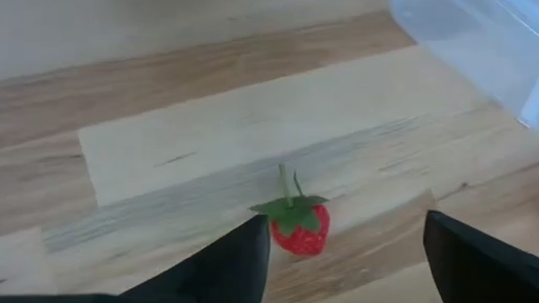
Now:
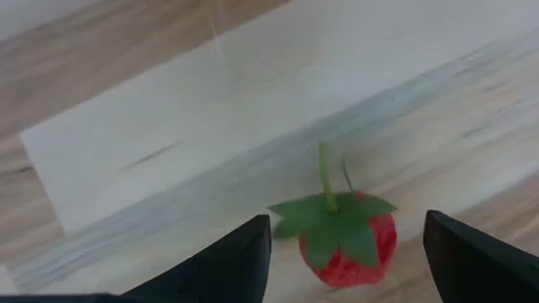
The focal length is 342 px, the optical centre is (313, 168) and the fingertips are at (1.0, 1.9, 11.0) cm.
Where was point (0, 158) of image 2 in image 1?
[57, 145]
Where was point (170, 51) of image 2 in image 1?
[201, 92]
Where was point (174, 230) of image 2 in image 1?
[184, 211]
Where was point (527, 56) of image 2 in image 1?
[419, 129]
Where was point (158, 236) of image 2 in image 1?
[172, 214]
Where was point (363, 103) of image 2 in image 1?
[319, 144]
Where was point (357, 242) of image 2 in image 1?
[308, 221]
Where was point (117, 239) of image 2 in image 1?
[140, 214]
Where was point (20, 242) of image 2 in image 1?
[59, 210]
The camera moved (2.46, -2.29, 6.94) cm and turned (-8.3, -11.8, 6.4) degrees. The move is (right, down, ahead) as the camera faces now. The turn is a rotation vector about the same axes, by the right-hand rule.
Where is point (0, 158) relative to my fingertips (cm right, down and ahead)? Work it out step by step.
Same point in image 1: (57, 145)
Lens distortion: small
With the camera's turn undone = (57, 145) rotated by (8.3, 11.8, -6.4) degrees = (147, 122)
Parallax in x = 147 - 0 = 147 px
Pixels from centre = 147 - 313 = -166 px
Depth = (focal length × move right - pixels from centre × move ahead) / parallax = (342 × 2.46 - (-166) × 6.94) / 147 = (841.32 - (-1152.04)) / 147 = 1993.36 / 147 = 13.6 cm
Right of the camera = (x - centre x) × depth / focal length = (0 - 313) × 13.6 / 342 = -12.4 cm
Down from the camera = (y - centre y) × depth / focal length = (158 - 168) × 13.6 / 342 = -0.4 cm
Offset = (right, down, depth) - fingertips = (-12.4, -0.4, 13.6) - (1.0, 1.9, 11.0) = (-13.4, -2.3, 2.6) cm
Between the fingers? no
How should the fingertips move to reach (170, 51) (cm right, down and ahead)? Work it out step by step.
Same point in image 1: (201, 92)
Lens distortion: small
With the camera's turn undone = (201, 92) rotated by (8.3, 11.8, -6.4) degrees = (262, 52)
Parallax in x = 262 - 170 = 92 px
Pixels from centre = 262 - 313 = -51 px
Depth = (focal length × move right - pixels from centre × move ahead) / parallax = (342 × 2.46 - (-51) × 6.94) / 92 = (841.32 - (-353.94)) / 92 = 1195.26 / 92 = 13.0 cm
Right of the camera = (x - centre x) × depth / focal length = (170 - 313) × 13.0 / 342 = -5.4 cm
Down from the camera = (y - centre y) × depth / focal length = (51 - 168) × 13.0 / 342 = -4.4 cm
Offset = (right, down, depth) - fingertips = (-5.4, -4.4, 13.0) - (1.0, 1.9, 11.0) = (-6.4, -6.3, 2.0) cm
Between the fingers? no
